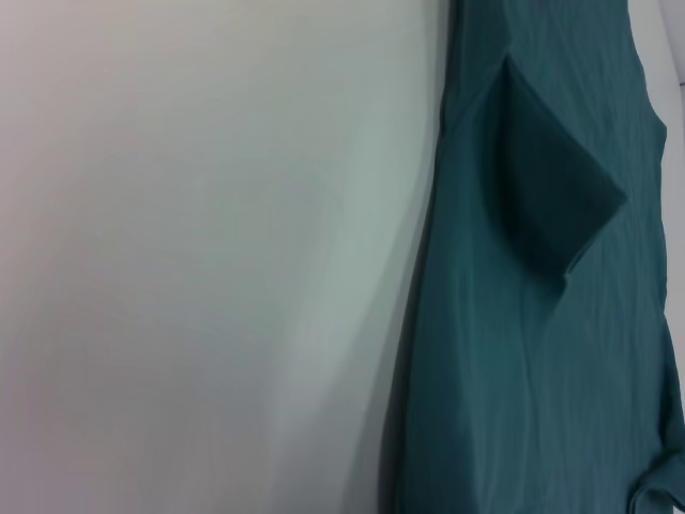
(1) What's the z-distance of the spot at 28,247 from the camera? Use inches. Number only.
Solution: 4.7
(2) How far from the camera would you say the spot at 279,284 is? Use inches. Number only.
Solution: 7.0
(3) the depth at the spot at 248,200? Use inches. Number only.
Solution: 6.7
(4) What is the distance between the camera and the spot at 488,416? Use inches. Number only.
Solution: 10.6
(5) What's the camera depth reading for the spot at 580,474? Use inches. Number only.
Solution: 14.7
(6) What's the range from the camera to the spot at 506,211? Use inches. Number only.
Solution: 11.9
